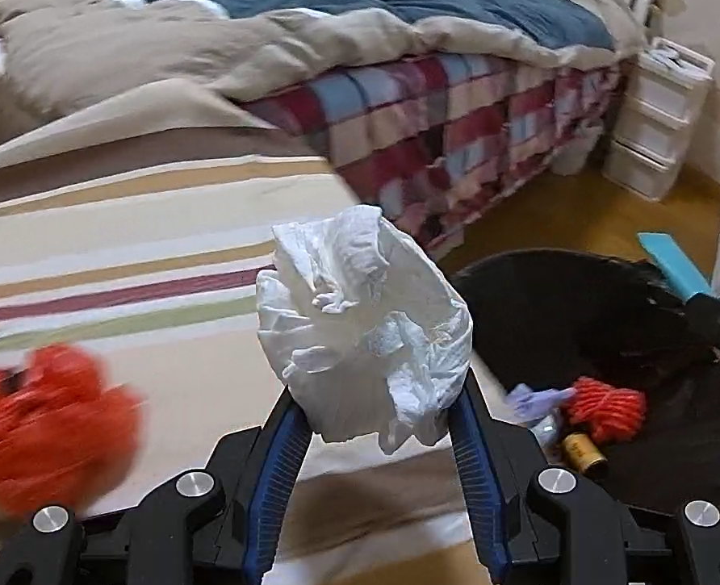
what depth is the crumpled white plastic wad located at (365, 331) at about 0.098m
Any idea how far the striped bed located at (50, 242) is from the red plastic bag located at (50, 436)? about 0.173m
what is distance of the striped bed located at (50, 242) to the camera about 0.268m
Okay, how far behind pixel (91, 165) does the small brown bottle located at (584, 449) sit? about 0.059m
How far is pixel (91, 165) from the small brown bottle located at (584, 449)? about 0.454m
